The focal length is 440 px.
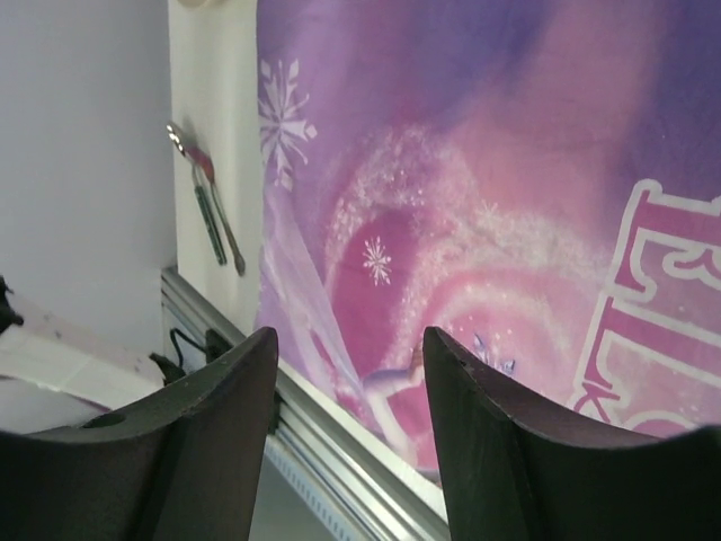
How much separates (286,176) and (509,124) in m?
0.24

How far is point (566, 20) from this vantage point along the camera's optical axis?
23.5cm

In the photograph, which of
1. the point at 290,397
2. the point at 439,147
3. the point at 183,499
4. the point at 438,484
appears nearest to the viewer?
the point at 183,499

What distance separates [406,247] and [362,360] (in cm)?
12.7

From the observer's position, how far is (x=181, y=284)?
2.495 ft

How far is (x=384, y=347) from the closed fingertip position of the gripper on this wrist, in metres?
0.25

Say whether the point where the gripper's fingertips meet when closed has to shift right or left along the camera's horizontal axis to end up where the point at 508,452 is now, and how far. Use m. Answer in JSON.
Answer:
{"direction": "right", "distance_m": 0.027}

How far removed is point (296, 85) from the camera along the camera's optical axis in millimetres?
415

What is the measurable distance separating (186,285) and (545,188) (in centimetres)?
63.8

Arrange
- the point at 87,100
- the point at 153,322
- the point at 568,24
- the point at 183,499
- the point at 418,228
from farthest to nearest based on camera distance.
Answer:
the point at 153,322
the point at 87,100
the point at 418,228
the point at 568,24
the point at 183,499

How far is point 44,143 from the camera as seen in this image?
625 millimetres

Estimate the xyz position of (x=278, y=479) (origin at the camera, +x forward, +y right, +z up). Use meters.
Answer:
(0.608, -0.113, -0.284)

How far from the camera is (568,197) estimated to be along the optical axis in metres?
0.25

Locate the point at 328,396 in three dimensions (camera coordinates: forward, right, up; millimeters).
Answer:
(470, -34, -130)

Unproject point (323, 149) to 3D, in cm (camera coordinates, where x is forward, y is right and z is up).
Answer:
(40.6, -3.4, 11.5)

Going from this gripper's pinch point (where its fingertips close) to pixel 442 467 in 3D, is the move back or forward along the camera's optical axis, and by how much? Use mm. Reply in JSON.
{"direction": "back", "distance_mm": 29}

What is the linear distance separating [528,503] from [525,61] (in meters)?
0.26

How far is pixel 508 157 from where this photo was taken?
0.27m

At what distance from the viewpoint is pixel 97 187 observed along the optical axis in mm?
693

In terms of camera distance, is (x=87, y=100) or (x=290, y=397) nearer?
(x=290, y=397)

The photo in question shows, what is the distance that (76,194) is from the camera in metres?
0.68

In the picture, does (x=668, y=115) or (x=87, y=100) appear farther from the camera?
(x=87, y=100)

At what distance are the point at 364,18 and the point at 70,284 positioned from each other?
2.145ft

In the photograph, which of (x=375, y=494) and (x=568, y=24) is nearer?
(x=568, y=24)

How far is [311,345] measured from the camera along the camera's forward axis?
475 mm

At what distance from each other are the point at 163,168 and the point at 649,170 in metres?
0.73

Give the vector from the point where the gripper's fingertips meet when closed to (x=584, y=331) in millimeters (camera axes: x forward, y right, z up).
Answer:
(105, 133, -13)
